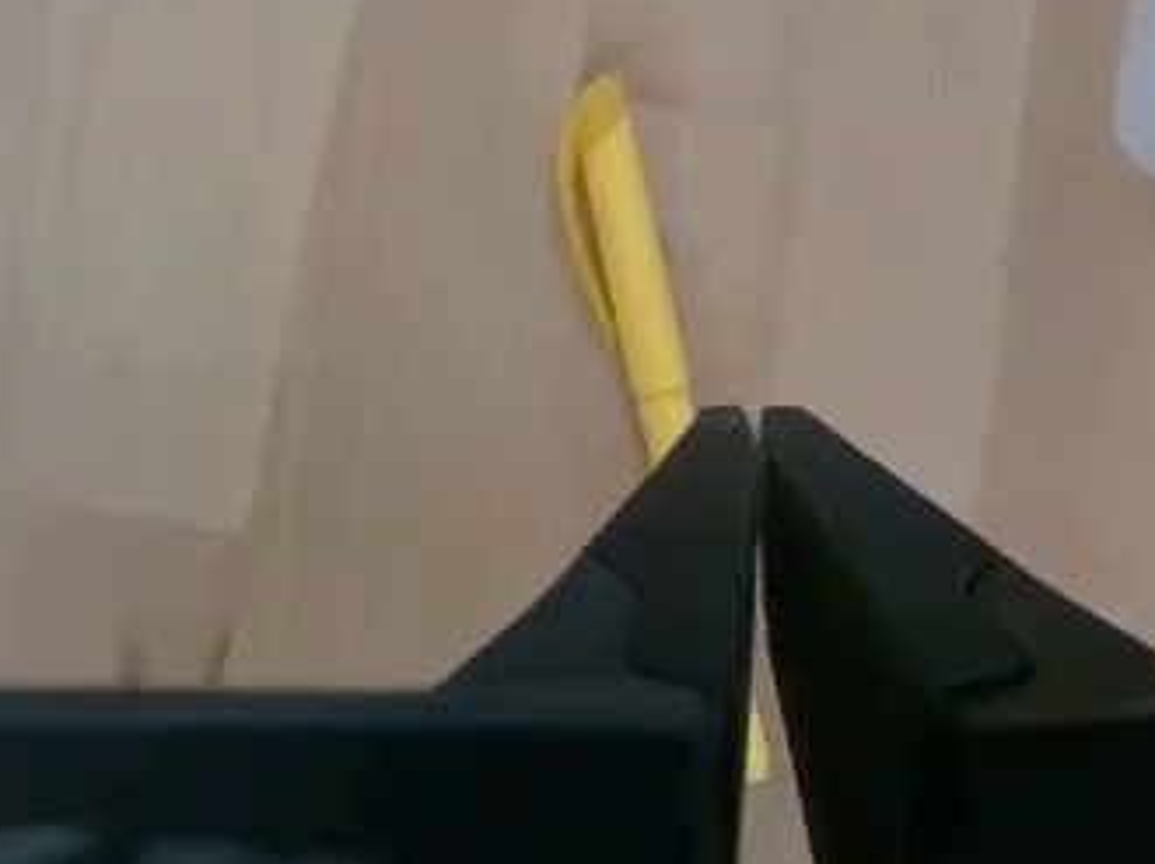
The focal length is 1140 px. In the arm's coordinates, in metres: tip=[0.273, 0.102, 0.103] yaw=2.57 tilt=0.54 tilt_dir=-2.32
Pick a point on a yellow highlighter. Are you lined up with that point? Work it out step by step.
Yellow highlighter: at (610, 215)
Going straight down, the gripper lands at: (638, 469)
Offset right in the image ≈ -0.007 m
Offset up in the image ≈ 0.048 m
Image right, in the arm's axes = (cos(yaw), sin(yaw)) = (cos(2.57), sin(2.57)) = (-0.841, 0.541)
Image up, in the arm's axes = (-sin(yaw), cos(yaw)) = (-0.541, -0.841)
Move = offset right * image right + offset up * image up = -0.007 * (-0.841, 0.541) + 0.048 * (-0.541, -0.841) = (-0.020, -0.044) m
Target = tip + move = (0.273, 0.102) + (-0.020, -0.044) = (0.253, 0.058) m
Distance to move = sqrt((-0.020)^2 + (-0.044)^2) = 0.048 m
Lined up (within 0.02 m)? 0.048 >= 0.02, so no
